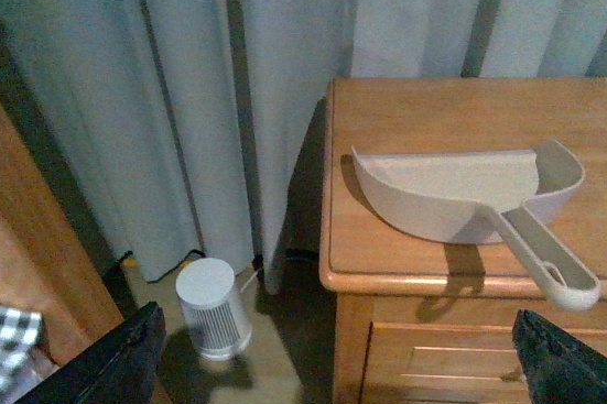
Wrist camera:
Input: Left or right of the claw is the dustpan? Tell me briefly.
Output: Pretty sure it's right.
